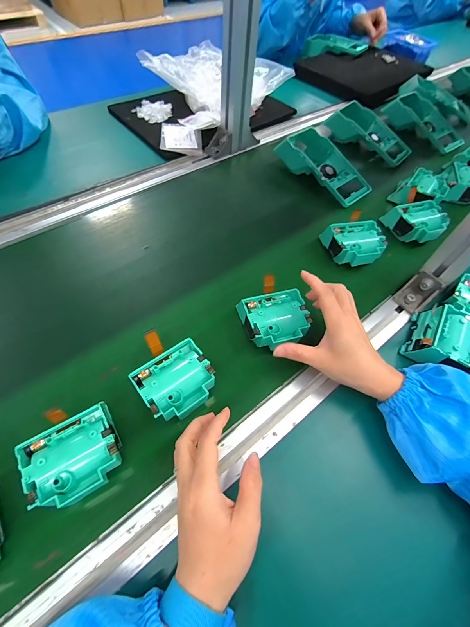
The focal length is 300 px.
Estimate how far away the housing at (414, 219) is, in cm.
48.8
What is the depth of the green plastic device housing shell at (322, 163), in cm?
56.2
